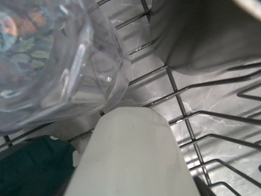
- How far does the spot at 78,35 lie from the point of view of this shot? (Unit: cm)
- Roughly 5.3 cm
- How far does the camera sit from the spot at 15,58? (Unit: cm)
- Roughly 5.4 cm
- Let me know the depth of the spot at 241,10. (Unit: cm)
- Roughly 3.7 cm
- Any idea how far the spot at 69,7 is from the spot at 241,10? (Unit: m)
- Roughly 0.054 m
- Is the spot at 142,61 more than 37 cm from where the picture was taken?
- No
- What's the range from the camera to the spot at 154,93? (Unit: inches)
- Roughly 6.2 in
